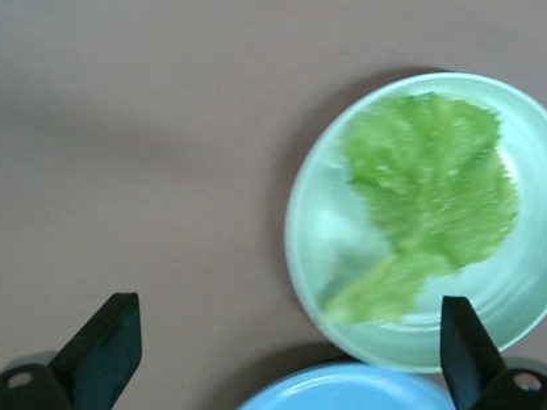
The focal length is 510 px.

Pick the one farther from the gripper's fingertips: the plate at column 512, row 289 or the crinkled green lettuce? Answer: the plate
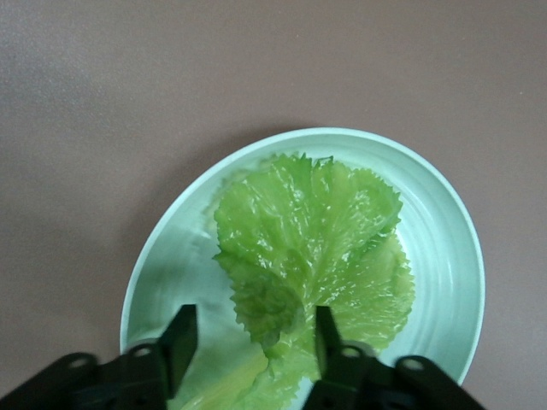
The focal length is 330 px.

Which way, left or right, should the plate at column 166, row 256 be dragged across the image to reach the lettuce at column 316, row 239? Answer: right
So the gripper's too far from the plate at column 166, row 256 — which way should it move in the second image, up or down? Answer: up
